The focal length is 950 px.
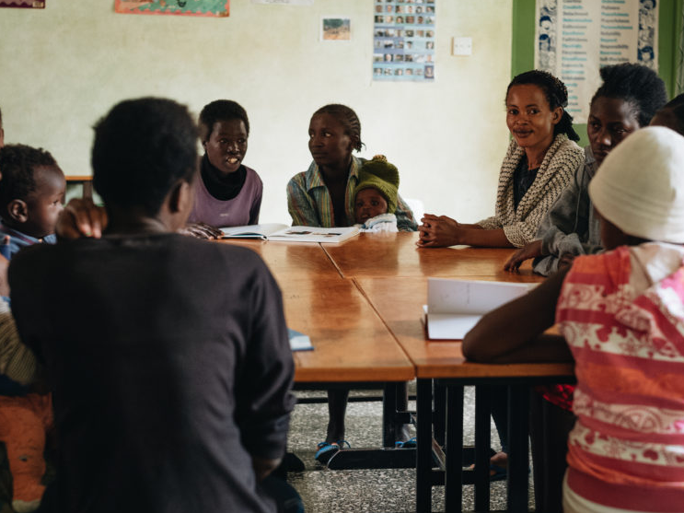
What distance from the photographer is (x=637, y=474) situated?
1299 millimetres

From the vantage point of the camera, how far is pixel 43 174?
2144 mm

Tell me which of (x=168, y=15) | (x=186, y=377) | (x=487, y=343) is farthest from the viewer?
(x=168, y=15)

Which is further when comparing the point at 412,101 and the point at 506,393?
the point at 412,101

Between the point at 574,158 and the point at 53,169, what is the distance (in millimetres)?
1482

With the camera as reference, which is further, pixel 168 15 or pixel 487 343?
pixel 168 15

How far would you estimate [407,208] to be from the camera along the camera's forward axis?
11.8 feet

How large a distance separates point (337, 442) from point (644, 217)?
197 centimetres

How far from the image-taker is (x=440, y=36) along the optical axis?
16.2 ft

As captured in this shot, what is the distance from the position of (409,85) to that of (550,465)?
3151 mm

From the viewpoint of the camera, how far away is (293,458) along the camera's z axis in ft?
9.90

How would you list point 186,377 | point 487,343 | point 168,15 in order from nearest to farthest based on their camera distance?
point 186,377 < point 487,343 < point 168,15

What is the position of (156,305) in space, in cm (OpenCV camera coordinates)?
(-22, 6, 116)

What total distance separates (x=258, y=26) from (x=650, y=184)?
12.4 feet

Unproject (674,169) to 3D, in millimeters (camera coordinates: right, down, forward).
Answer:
(455, -120, 1289)

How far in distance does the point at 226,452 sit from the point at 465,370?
427 millimetres

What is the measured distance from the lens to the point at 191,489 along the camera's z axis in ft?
3.89

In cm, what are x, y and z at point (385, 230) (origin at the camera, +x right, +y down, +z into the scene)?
(15, -9, 328)

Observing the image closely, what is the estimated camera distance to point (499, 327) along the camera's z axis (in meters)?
1.44

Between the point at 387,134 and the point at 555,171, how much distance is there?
7.37 feet

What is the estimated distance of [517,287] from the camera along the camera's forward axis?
5.81 ft

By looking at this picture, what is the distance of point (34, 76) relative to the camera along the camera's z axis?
4.78 m

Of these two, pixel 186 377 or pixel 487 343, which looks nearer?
pixel 186 377
